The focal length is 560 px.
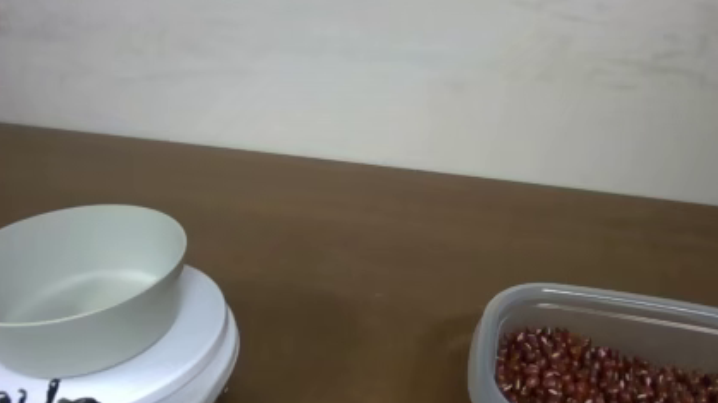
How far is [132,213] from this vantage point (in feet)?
1.167

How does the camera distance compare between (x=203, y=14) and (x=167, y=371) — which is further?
(x=203, y=14)

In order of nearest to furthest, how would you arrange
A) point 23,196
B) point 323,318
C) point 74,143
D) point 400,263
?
point 323,318
point 400,263
point 23,196
point 74,143

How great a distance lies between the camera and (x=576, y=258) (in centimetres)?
46.7

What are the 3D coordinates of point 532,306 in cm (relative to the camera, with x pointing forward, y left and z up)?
(29.6, -9.4, -5.7)

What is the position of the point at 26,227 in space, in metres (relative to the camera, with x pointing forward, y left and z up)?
(0.339, 0.198, -0.016)

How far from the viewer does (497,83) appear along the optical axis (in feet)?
1.882

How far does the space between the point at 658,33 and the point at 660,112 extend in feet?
0.250

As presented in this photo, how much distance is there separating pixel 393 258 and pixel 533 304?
0.603 feet

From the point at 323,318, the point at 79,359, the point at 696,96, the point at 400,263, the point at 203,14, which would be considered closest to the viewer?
the point at 79,359

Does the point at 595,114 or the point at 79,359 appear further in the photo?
the point at 595,114

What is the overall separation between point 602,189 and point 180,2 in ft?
1.659

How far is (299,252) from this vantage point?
0.476 metres

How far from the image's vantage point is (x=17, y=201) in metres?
0.562

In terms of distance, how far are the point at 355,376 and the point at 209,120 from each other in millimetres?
440

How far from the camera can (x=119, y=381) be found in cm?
28.5

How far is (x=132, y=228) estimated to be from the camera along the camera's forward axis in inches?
14.10

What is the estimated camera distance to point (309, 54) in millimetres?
617

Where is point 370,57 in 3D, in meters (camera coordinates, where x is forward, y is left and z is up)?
(0.600, -0.014, 0.153)

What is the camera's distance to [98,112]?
0.729 metres

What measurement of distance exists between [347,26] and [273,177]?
0.586ft

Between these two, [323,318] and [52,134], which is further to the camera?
[52,134]

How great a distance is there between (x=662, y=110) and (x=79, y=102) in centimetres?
68.4
